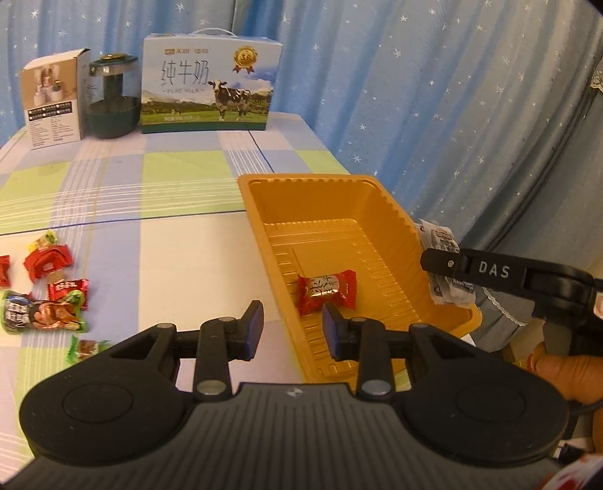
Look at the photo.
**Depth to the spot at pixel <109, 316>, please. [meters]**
0.235 meters

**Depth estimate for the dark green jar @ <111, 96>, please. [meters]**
0.420 meters

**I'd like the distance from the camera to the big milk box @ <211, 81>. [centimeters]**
47.5 centimeters

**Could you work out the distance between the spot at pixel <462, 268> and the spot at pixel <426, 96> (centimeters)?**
84.2 centimeters

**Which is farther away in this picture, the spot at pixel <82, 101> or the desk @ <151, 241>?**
the spot at pixel <82, 101>

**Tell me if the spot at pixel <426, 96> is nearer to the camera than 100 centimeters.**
yes

